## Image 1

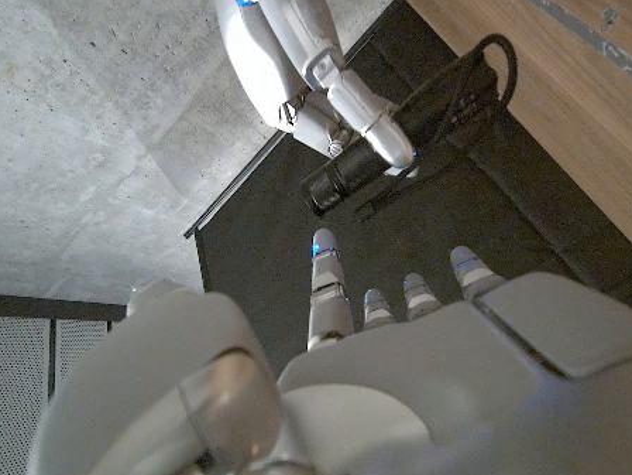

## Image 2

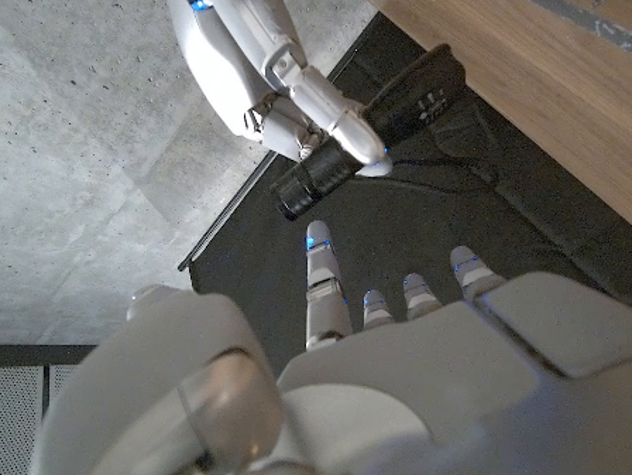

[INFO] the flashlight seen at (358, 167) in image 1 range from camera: 209 mm
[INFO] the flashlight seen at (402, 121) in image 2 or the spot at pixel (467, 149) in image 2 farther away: the spot at pixel (467, 149) in image 2
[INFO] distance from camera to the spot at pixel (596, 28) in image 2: 261 mm
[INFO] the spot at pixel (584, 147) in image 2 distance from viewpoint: 387 mm
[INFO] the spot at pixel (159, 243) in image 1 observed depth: 1236 mm
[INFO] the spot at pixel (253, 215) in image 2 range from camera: 921 mm
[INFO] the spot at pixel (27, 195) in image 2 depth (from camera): 811 mm
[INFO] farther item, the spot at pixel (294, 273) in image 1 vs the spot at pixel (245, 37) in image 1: the spot at pixel (294, 273) in image 1
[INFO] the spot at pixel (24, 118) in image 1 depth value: 757 mm
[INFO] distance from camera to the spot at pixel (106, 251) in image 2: 1026 mm
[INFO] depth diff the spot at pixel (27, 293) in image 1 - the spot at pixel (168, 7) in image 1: 492 mm
